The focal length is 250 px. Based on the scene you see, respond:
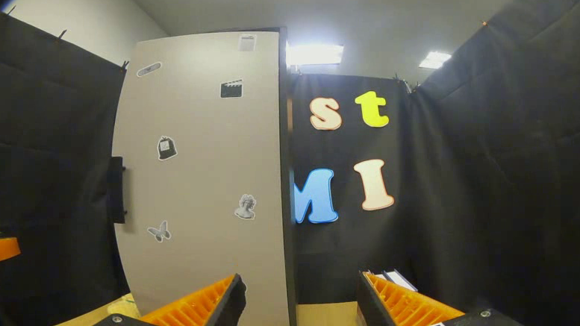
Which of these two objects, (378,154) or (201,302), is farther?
(378,154)

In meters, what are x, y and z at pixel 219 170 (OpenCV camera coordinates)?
(-0.129, 0.015, 0.422)

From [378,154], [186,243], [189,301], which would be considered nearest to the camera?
[189,301]

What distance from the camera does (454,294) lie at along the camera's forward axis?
71.2 centimetres

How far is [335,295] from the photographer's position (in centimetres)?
99.2

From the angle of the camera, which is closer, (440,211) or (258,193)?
(258,193)

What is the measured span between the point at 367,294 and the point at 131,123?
49.2cm

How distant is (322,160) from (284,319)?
929 mm

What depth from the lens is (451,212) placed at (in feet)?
2.98

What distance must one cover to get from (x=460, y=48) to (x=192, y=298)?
1.31 meters

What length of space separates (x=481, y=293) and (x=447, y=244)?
344 millimetres

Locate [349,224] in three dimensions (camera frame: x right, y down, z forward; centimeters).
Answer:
(29.3, 34.5, 111.3)

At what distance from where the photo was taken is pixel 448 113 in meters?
0.97

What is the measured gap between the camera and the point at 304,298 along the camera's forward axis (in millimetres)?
992

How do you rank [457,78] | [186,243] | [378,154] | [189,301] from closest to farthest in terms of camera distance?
[189,301] → [186,243] → [457,78] → [378,154]

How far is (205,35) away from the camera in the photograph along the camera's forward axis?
0.44 metres

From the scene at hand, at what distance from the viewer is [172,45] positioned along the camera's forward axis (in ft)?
1.38

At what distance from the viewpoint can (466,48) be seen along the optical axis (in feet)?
2.47

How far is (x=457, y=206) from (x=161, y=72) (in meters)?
1.20

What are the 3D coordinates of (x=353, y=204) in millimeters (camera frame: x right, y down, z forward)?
(317, 232, 1150)

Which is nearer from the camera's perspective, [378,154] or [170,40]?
[170,40]

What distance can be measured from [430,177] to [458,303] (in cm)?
74.4

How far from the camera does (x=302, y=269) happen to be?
3.421 feet
